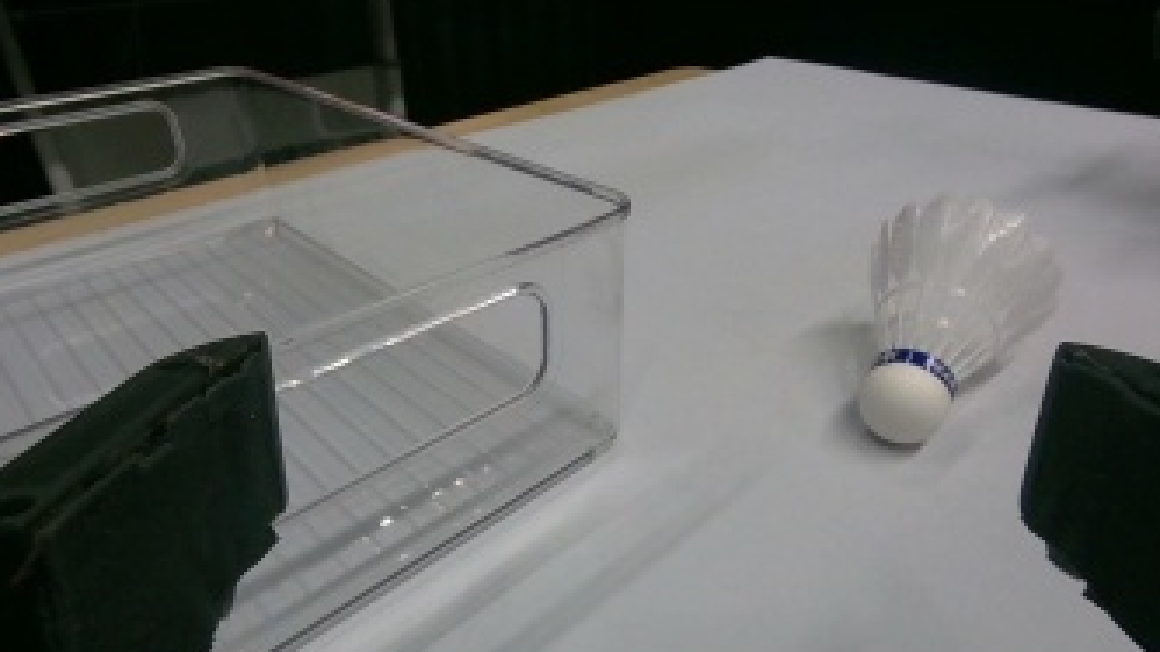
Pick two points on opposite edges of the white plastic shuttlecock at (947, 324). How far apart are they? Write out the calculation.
Physical span ≈ 5.4 cm
Edge pixels: (872, 251), (989, 365)
Span in the image = √((989 - 872)² + (365 - 251)²) = 163 px
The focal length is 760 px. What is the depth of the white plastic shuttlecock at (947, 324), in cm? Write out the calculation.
Distance from the camera = focal length · physical span / span in the image = 760 · 5.4 / 163 = 25.2 cm
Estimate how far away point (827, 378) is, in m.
0.266
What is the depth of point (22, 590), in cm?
5.4
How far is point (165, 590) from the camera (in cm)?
6.8
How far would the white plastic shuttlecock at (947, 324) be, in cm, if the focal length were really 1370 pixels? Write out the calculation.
Distance from the camera = focal length · physical span / span in the image = 1370 · 5.4 / 163 = 45.4 cm
